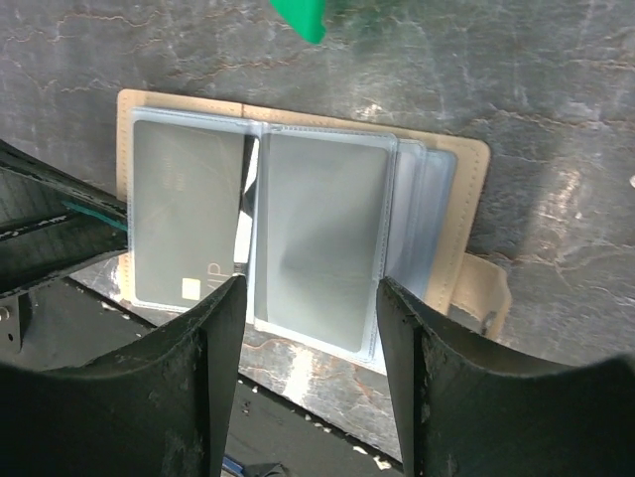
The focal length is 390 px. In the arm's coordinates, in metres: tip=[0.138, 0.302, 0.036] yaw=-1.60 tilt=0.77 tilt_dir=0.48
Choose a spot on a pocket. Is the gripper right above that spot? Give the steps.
Pocket: at (322, 234)
Where the gripper would land: (325, 274)
Gap right in the image ≈ -0.001 m
Gap up in the image ≈ 0.018 m
Image right, in the arm's axes = (cos(yaw), sin(yaw)) = (cos(-1.60), sin(-1.60)) = (-0.029, -1.000)
Image up, in the arm's axes = (-sin(yaw), cos(yaw)) = (1.000, -0.029)
Move = gap right × image right + gap up × image up = -0.001 × (-0.029, -1.000) + 0.018 × (1.000, -0.029) = (0.018, 0.000) m
Goal = tip + move = (0.138, 0.302) + (0.018, 0.000) = (0.156, 0.302) m
Length of the move = √(0.018² + 0.000²) = 0.018 m
Lined up (within 0.02 m)? 0.018 < 0.02, so yes
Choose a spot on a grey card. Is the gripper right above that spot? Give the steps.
Grey card: at (188, 225)
Where the gripper would land: (325, 274)
Gap right in the image ≈ -0.063 m
Gap up in the image ≈ 0.018 m
Image right, in the arm's axes = (cos(yaw), sin(yaw)) = (cos(-1.60), sin(-1.60)) = (-0.029, -1.000)
Image up, in the arm's axes = (-sin(yaw), cos(yaw)) = (1.000, -0.029)
Move = gap right × image right + gap up × image up = -0.063 × (-0.029, -1.000) + 0.018 × (1.000, -0.029) = (0.020, 0.062) m
Goal = tip + move = (0.138, 0.302) + (0.020, 0.062) = (0.158, 0.364) m
Length of the move = √(0.020² + 0.062²) = 0.065 m
Lined up (within 0.02 m)? 0.065 ≥ 0.02, so no
